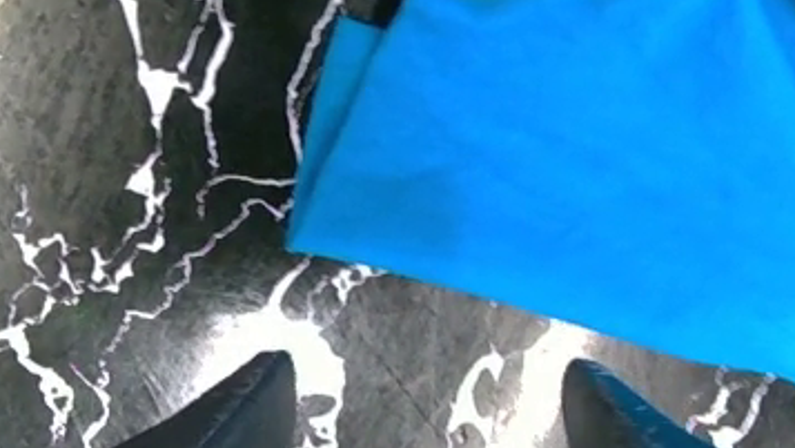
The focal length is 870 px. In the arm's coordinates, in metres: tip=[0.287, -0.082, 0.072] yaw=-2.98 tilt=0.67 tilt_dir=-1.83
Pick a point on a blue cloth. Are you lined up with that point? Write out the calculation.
Blue cloth: at (784, 99)
Spot straight below the gripper: (350, 288)
Gap right in the image ≈ 0.104 m
Gap up in the image ≈ 0.044 m
Image right, in the arm's axes = (cos(yaw), sin(yaw)) = (cos(-2.98), sin(-2.98)) = (-0.987, -0.161)
Image up, in the arm's axes = (-sin(yaw), cos(yaw)) = (0.161, -0.987)
Move = gap right × image right + gap up × image up = 0.104 × (-0.987, -0.161) + 0.044 × (0.161, -0.987) = (-0.096, -0.060) m
Goal = tip + move = (0.287, -0.082) + (-0.096, -0.060) = (0.191, -0.142) m
Length of the move = √((-0.096)² + (-0.060)²) = 0.113 m
Lined up (within 0.02 m)? 0.113 ≥ 0.02, so no
